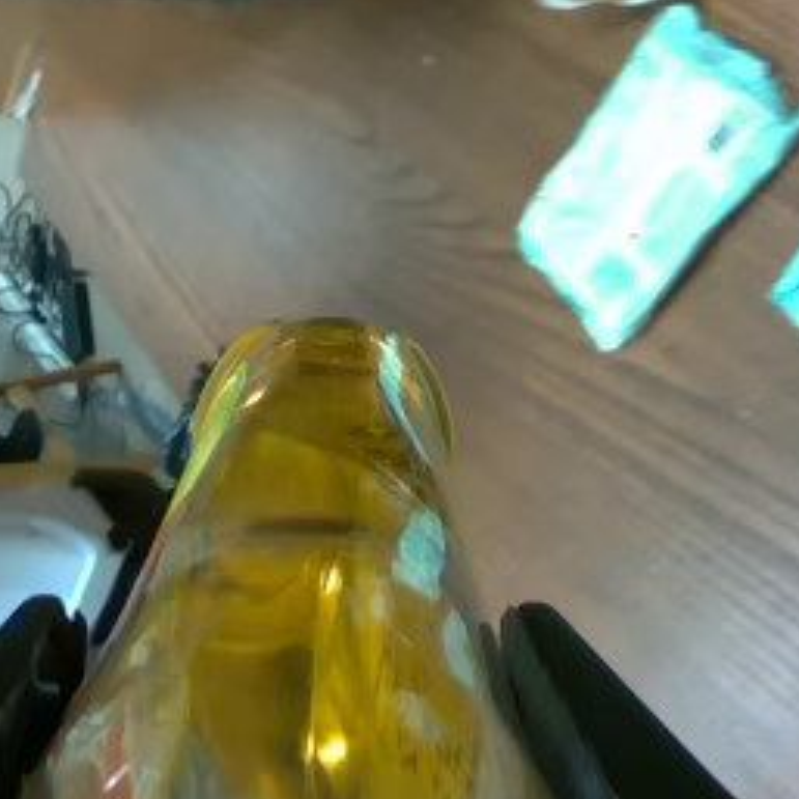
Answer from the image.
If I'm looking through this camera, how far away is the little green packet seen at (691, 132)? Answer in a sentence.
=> The little green packet seen at (691, 132) appears at a camera distance of 15.9 inches.
